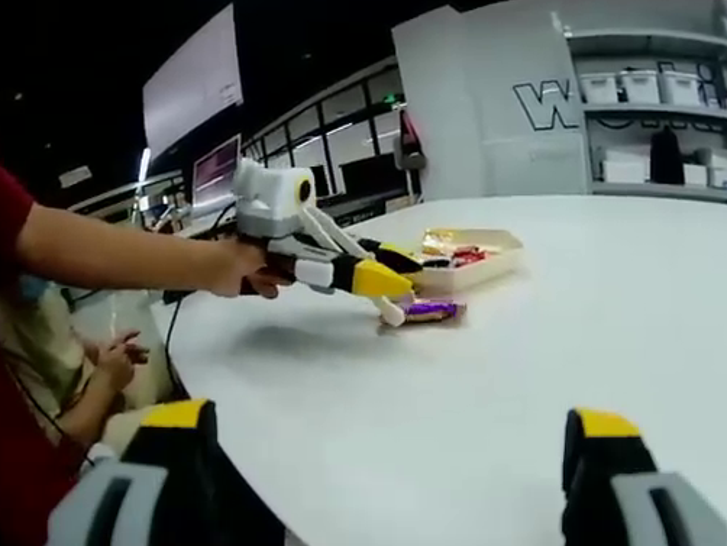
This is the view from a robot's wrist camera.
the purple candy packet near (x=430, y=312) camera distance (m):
0.28
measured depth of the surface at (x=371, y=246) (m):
0.31
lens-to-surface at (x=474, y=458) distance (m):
0.13
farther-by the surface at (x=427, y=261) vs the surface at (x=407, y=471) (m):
0.24
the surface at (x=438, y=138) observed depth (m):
2.53
